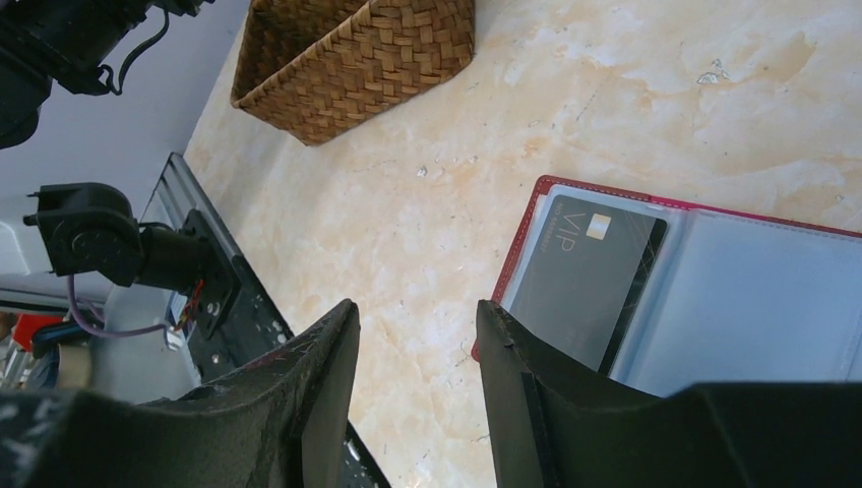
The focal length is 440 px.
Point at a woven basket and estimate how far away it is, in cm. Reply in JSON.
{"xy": [340, 56], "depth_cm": 28.9}
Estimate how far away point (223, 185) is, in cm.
53.5
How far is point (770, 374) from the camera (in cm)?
14.6
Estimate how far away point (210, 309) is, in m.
0.434
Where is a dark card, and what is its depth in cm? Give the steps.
Pixel: (588, 269)
Opposite edges: (529, 257), (638, 298)
Apparent size = √((638 − 529)² + (298 − 257)²) = 116 px
Real size ≈ 5.3 cm
Depth = focal length × real size ÷ apparent size = 440 × 5.3 ÷ 116 = 20.1 cm
